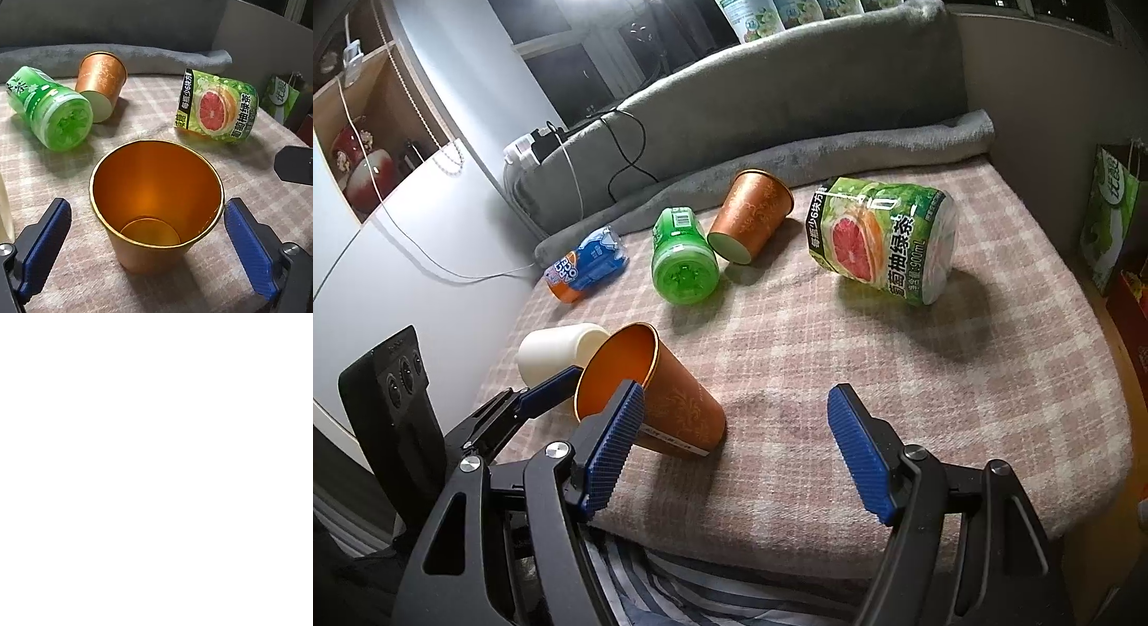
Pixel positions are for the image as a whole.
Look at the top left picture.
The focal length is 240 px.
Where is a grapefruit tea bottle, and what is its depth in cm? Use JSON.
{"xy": [217, 112], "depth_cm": 26.5}
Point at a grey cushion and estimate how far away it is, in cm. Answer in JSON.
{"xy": [36, 11], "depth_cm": 33.0}
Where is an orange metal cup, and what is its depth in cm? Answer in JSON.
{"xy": [156, 209], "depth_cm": 18.3}
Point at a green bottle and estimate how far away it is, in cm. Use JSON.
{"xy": [50, 109], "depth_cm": 20.9}
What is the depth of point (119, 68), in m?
0.313
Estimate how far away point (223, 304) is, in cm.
14.4
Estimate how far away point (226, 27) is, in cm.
50.3
